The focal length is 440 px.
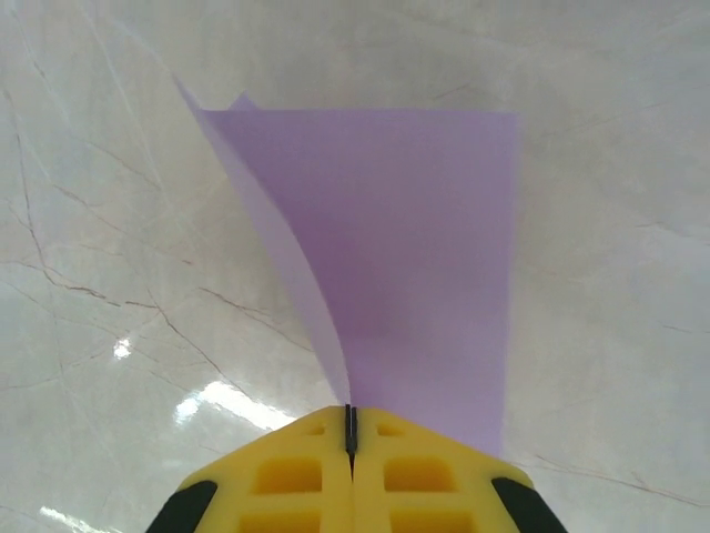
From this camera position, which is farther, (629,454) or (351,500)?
(629,454)

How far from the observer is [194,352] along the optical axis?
0.136 metres

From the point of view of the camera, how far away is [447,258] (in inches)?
5.18

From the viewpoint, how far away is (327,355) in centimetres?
13.6

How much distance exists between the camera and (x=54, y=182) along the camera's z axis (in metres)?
0.129

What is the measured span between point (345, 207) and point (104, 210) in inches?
2.86

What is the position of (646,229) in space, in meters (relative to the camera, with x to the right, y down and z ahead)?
(0.089, -0.012, 0.128)

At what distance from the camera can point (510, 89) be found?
12.3 centimetres

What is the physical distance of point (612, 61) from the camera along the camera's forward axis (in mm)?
122

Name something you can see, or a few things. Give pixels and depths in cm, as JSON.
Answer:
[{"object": "paper", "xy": [399, 255], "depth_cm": 13.1}]

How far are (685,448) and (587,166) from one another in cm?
9.6

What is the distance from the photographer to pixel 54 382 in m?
0.139

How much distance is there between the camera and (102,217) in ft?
0.429

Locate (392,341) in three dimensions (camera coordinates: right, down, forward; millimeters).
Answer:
(13, 23, 136)

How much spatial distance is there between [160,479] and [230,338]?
55 millimetres

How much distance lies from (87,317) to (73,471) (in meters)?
0.054

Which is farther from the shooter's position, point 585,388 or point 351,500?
point 585,388
